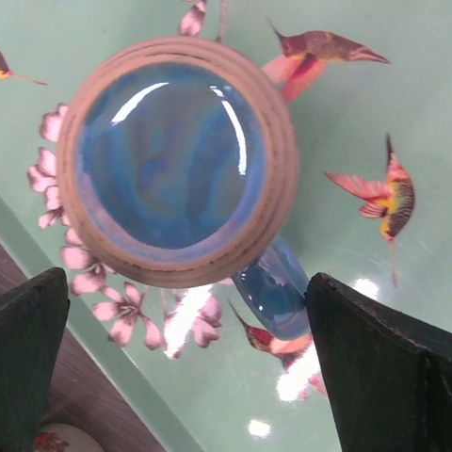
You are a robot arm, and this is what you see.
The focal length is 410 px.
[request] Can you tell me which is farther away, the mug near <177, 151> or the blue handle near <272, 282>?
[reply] blue handle
